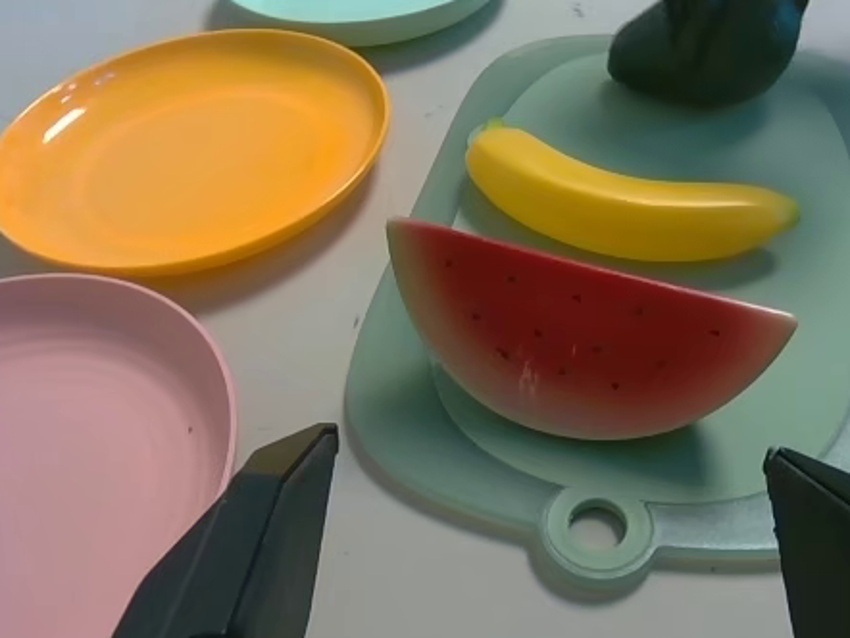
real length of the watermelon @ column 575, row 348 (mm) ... 102
